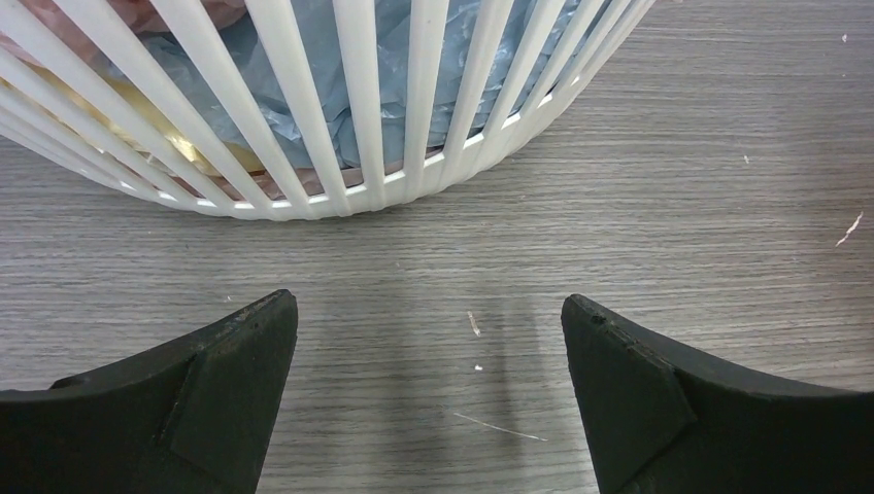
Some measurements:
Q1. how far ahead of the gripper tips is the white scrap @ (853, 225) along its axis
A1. 6.0 centimeters

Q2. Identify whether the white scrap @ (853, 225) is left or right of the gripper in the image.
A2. right

